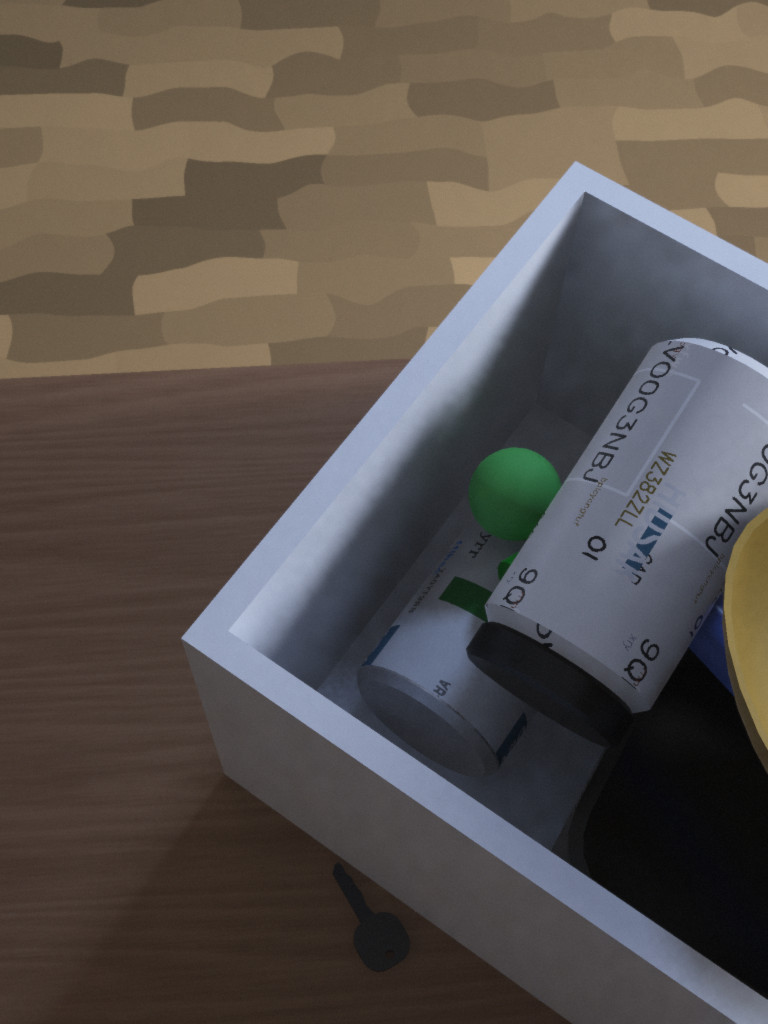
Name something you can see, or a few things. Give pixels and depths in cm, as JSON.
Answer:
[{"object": "ball", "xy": [512, 492], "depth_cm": 55.2}, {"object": "key", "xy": [373, 928], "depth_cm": 57.8}]

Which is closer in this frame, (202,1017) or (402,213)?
(202,1017)

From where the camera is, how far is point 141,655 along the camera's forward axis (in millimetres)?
635

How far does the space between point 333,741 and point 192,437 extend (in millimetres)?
283

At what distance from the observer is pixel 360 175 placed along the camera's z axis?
5.287 ft

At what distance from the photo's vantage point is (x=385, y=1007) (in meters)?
0.566

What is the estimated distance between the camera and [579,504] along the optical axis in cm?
49.7

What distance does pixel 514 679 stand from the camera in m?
0.491

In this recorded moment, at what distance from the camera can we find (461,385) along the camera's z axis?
549mm

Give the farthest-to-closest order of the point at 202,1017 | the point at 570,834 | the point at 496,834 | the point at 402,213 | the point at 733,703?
the point at 402,213, the point at 733,703, the point at 202,1017, the point at 570,834, the point at 496,834

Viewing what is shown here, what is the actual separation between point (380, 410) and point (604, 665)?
12.5 centimetres

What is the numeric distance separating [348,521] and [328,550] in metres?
0.014

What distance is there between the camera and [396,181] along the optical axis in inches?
63.33

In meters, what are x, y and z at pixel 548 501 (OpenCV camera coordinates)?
(0.068, -0.004, 0.556)

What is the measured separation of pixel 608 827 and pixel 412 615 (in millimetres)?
131

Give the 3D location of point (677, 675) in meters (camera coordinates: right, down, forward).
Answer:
(0.138, 0.077, 0.629)

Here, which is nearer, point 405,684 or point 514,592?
point 514,592

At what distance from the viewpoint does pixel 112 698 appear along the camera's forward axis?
0.625m
